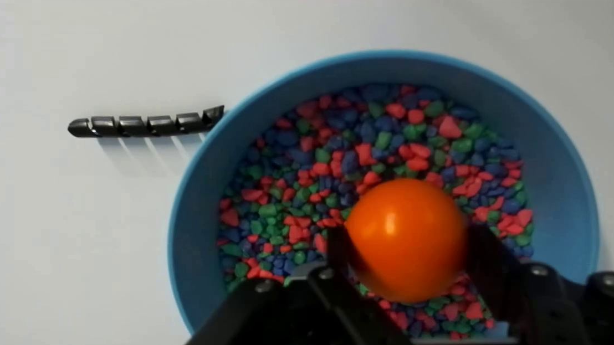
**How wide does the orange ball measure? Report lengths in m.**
0.045m

